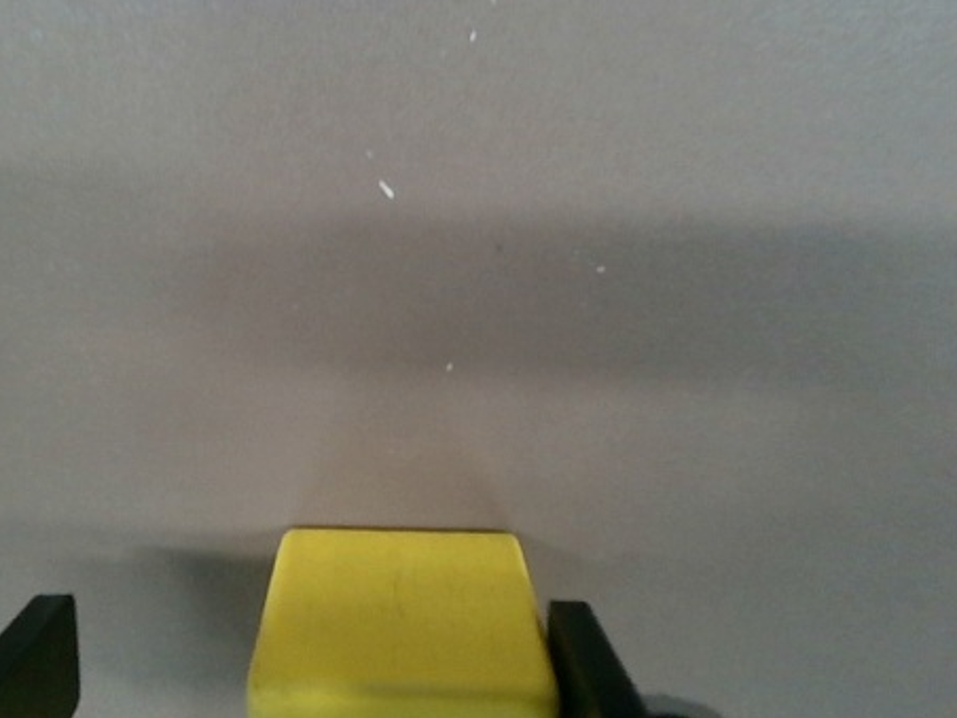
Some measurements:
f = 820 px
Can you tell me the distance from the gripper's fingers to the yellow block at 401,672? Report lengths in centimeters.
4.0
